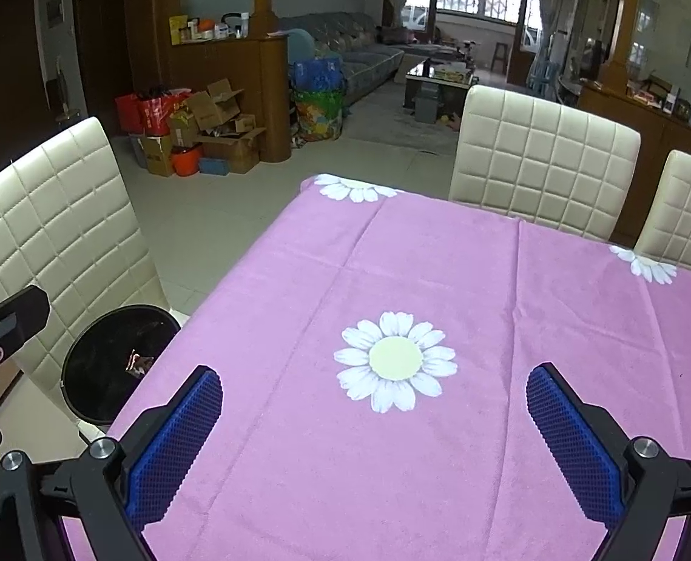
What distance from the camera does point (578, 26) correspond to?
10.826 ft

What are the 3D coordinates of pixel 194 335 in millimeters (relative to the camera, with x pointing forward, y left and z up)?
(437, 188, -68)

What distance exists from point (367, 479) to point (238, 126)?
2285mm

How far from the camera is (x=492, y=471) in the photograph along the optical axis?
312mm

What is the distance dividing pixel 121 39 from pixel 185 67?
1253 mm

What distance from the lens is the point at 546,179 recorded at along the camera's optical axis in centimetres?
67.8

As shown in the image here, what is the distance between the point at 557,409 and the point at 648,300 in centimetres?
58.9

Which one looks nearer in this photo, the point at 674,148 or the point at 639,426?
the point at 639,426

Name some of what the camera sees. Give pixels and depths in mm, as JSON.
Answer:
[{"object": "table", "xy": [435, 256], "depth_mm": 545}]

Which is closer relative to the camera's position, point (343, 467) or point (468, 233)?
point (343, 467)

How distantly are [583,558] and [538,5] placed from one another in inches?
238.35

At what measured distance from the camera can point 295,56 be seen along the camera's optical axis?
7.769ft

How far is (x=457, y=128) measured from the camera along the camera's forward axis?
9.649ft

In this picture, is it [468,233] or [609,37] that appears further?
[609,37]

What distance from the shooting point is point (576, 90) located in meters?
2.775

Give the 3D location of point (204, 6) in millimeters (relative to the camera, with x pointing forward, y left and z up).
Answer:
(1956, 1030, 1886)

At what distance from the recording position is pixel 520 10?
4.007 meters

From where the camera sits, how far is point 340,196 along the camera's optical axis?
663mm
